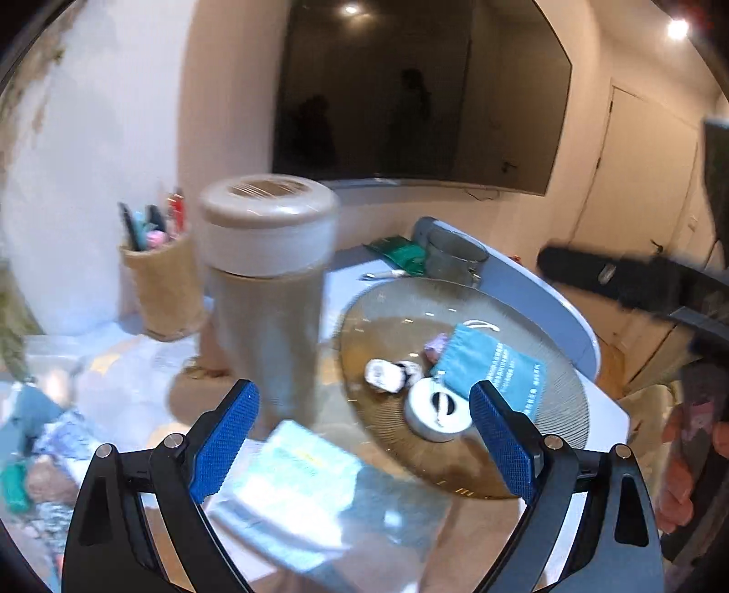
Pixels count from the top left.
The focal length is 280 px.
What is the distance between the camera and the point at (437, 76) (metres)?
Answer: Roughly 0.279 metres.
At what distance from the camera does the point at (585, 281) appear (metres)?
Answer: Its depth is about 0.092 metres.
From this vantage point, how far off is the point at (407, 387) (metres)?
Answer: The depth is 0.257 metres.
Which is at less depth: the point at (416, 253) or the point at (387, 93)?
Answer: The point at (387, 93), I think.
